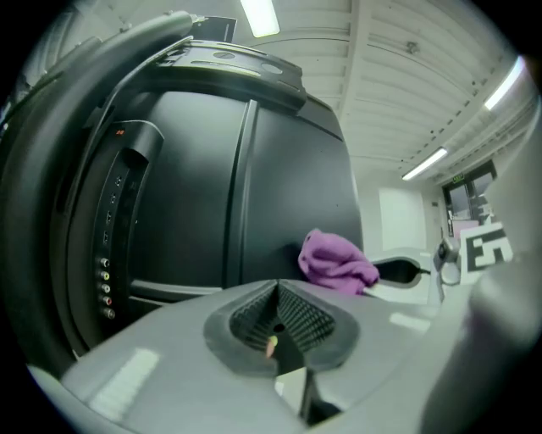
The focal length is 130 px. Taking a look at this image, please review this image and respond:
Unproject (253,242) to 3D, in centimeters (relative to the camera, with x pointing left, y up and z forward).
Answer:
(2.3, -3.0, 15.1)

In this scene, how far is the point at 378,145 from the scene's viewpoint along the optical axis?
1.778m

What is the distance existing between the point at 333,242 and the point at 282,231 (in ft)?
0.213

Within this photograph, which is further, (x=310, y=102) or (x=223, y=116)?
(x=310, y=102)

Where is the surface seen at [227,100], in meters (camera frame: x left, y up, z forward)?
(0.082, 0.211, 0.178)

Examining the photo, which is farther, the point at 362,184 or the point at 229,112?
the point at 362,184

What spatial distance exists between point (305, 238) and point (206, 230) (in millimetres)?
127

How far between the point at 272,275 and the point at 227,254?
0.060 metres

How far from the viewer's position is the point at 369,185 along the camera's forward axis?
2.531 m

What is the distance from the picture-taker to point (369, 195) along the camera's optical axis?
8.214 feet

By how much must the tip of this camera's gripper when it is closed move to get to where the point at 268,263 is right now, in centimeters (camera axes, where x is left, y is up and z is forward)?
(1.4, -0.4, 4.1)

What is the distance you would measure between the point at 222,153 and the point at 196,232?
0.356 ft

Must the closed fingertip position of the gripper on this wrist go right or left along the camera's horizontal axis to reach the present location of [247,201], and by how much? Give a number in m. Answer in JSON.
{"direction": "left", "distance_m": 0.040}

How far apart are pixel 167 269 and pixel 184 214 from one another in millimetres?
64

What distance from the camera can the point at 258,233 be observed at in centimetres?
15.5

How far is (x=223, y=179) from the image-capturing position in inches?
6.00

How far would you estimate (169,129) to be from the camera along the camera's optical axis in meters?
0.135

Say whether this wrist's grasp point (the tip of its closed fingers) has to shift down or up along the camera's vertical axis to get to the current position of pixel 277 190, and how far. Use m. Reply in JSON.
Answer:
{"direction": "up", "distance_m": 0.091}

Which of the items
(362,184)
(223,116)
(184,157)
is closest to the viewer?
(184,157)

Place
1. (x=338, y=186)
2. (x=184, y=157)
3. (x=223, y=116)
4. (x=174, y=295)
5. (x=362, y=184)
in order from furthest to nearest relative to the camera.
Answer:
(x=362, y=184) > (x=338, y=186) > (x=223, y=116) > (x=184, y=157) > (x=174, y=295)

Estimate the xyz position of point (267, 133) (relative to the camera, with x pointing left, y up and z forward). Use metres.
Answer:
(0.010, 0.141, 0.194)

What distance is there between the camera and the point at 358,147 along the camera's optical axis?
194.6cm

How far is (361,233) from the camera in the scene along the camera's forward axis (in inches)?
9.31

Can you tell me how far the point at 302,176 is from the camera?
0.202 meters

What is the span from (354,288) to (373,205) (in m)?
3.203

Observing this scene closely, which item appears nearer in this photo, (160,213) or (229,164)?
(160,213)

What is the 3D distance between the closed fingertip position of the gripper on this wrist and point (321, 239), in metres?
0.065
